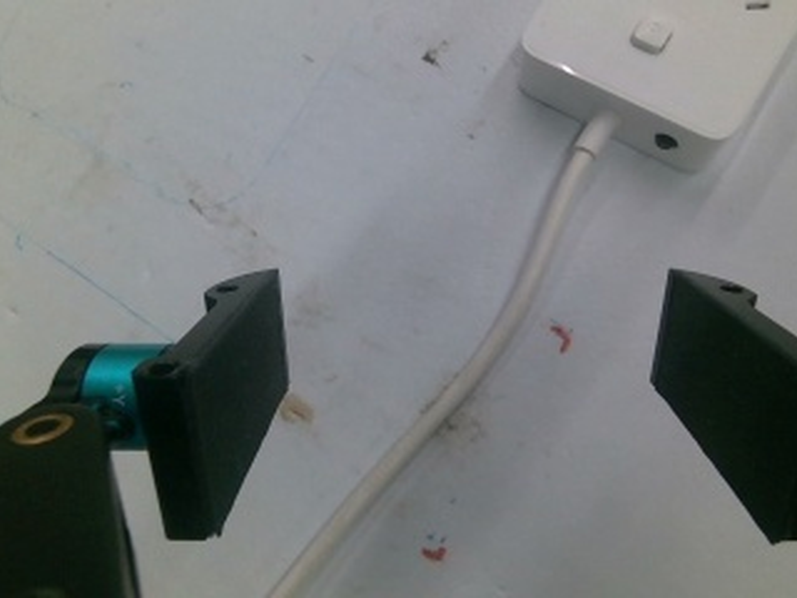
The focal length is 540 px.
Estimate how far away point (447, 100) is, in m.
0.238
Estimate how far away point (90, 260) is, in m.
0.254
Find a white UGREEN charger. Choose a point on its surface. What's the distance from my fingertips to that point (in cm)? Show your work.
Where the fingertips would meet: at (469, 334), depth ~ 11.4 cm
White UGREEN charger: at (663, 61), depth ~ 19.5 cm
Forward = object depth - fingertip depth = 19.5 - 11.4 = 8.1 cm
Right of the fingertips ~ 7.7 cm
Down from the fingertips ~ -9.4 cm
Distance = sqrt(forward**2 + right**2 + down**2) = sqrt(8.1**2 + 7.7**2 + (-9.4)**2) = 14.6 cm
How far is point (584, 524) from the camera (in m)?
0.201
